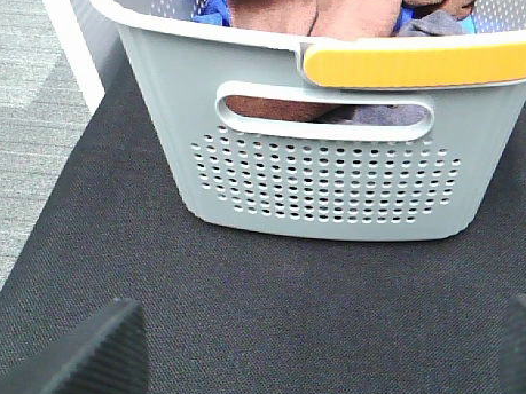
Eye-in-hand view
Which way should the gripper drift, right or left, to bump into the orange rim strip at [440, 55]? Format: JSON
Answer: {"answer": "right"}
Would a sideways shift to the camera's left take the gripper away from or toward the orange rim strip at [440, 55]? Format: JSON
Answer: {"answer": "away from"}
